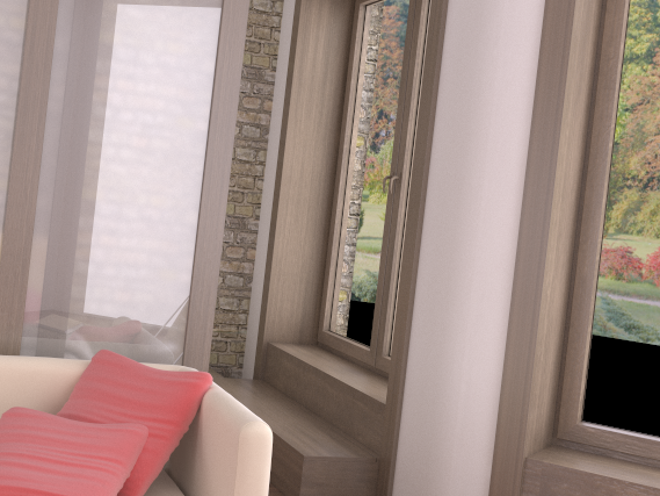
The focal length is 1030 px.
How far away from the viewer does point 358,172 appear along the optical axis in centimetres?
625

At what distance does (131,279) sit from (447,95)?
5.58 ft

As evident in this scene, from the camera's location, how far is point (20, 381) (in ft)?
11.1

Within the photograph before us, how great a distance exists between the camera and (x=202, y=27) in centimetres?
377

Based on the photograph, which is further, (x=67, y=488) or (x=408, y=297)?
(x=408, y=297)

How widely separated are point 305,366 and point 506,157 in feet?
7.03

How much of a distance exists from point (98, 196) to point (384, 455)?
193 cm

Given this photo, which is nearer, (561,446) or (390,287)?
(561,446)

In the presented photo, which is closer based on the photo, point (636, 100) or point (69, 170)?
point (69, 170)

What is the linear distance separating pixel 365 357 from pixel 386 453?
116 cm

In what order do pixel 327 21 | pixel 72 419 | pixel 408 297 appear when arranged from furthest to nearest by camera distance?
1. pixel 327 21
2. pixel 408 297
3. pixel 72 419

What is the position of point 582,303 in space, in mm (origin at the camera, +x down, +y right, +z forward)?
(230, 1051, 4390)

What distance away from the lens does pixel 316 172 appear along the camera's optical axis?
6537 mm

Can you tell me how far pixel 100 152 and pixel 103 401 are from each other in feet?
3.04

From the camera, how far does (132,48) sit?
12.1ft

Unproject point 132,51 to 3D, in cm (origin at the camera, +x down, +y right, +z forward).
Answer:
(-71, -72, 368)

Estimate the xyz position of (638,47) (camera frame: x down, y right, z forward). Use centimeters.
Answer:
(-83, 127, 432)

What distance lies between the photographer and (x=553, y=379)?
4.37 m

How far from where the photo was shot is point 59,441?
9.84ft

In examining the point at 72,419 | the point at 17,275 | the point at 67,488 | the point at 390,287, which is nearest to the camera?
the point at 67,488

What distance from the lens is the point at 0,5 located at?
354cm

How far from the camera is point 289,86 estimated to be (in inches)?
255

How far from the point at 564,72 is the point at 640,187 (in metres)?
0.62
